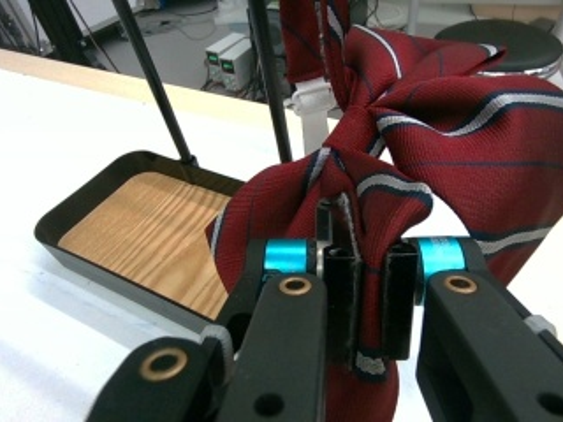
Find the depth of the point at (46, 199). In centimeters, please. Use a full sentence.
The distance from the camera to the point at (46, 199) is 32.8 cm.

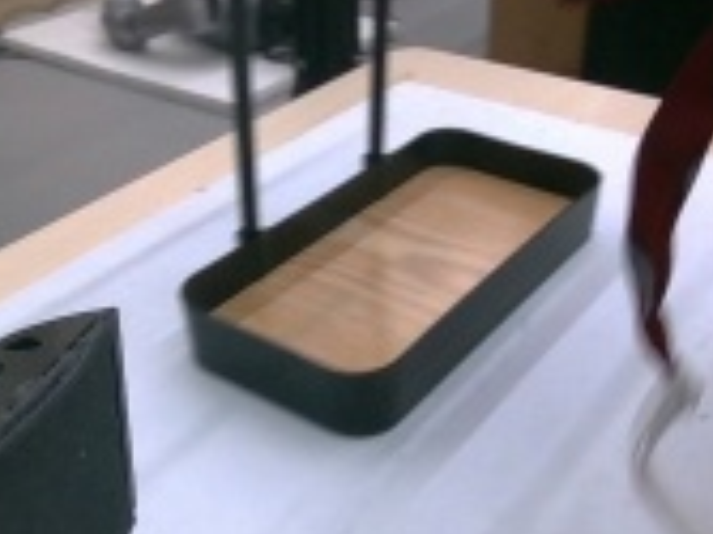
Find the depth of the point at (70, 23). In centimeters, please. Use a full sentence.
The distance from the camera to the point at (70, 23) is 267.2 cm.

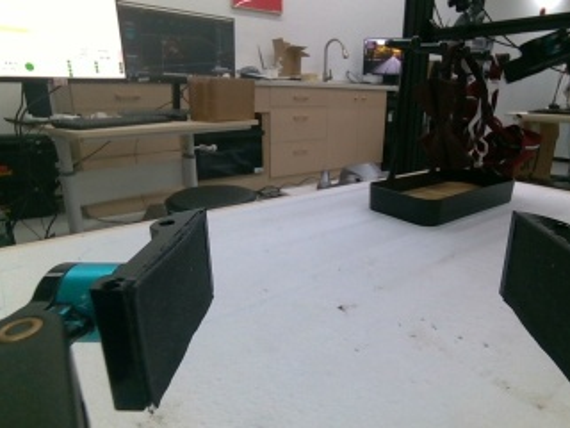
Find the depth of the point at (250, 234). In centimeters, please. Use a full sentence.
The distance from the camera to the point at (250, 234) is 38.6 cm.

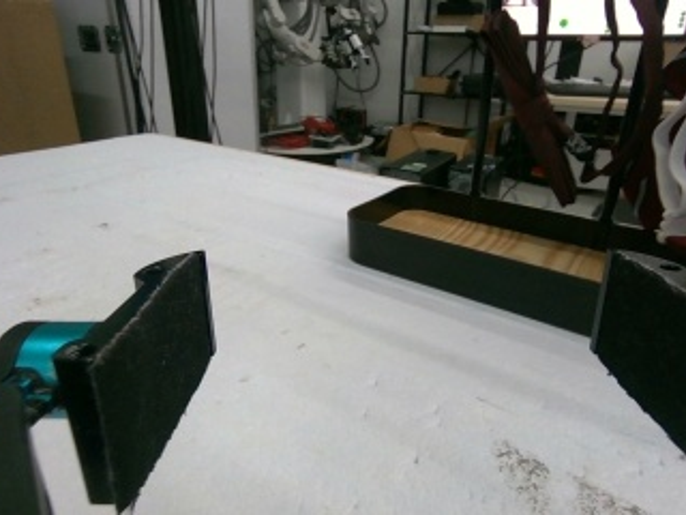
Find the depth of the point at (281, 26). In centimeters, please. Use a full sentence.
The distance from the camera to the point at (281, 26) is 265.5 cm.

